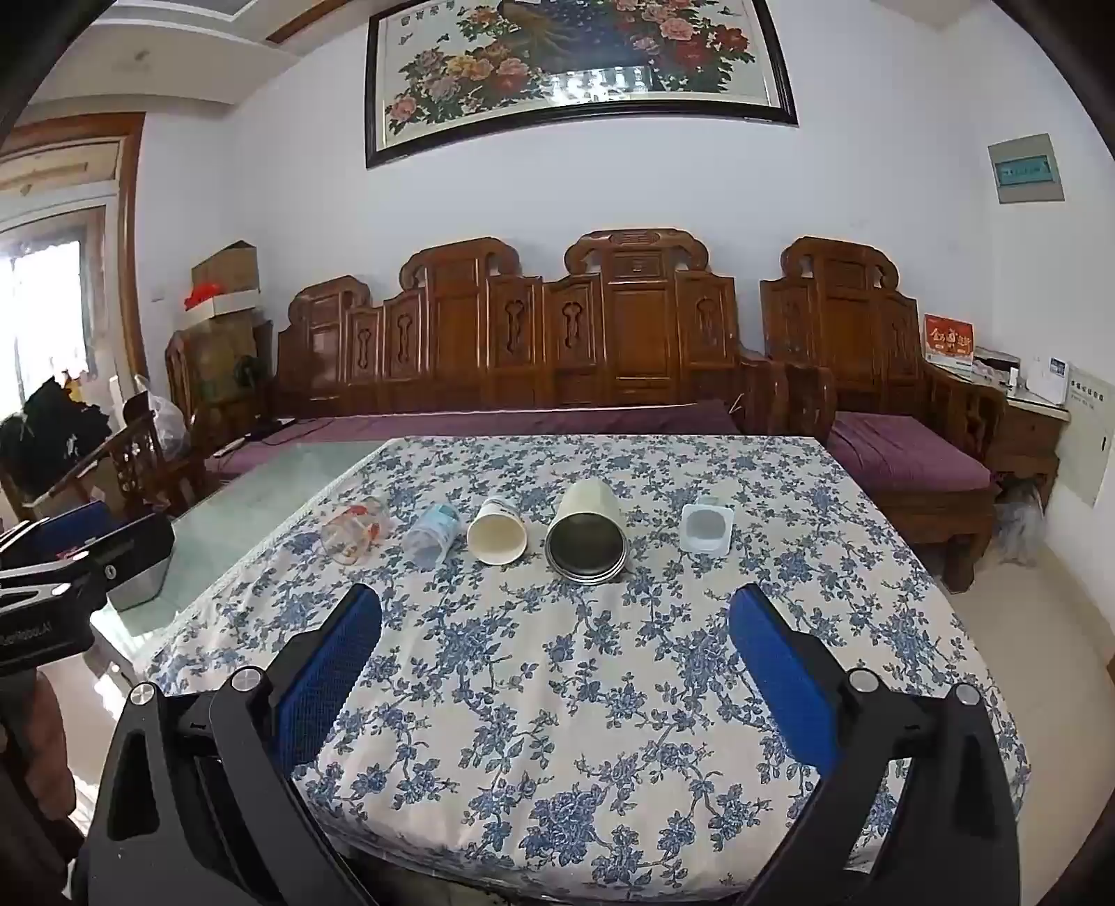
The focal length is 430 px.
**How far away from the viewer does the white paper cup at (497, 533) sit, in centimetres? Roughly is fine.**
52

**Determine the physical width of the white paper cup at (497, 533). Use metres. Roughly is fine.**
0.07

